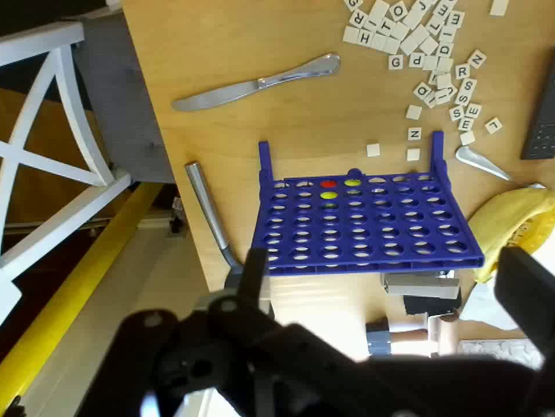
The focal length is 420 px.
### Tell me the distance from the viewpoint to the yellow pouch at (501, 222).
Approximately 26.1 inches.

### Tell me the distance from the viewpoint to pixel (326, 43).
Approximately 22.8 inches.

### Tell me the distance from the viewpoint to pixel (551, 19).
Approximately 20.8 inches.

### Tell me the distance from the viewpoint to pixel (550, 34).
Approximately 21.2 inches.

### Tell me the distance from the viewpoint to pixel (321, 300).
Approximately 33.5 inches.

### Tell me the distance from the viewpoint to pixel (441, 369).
Approximately 3.6 inches.

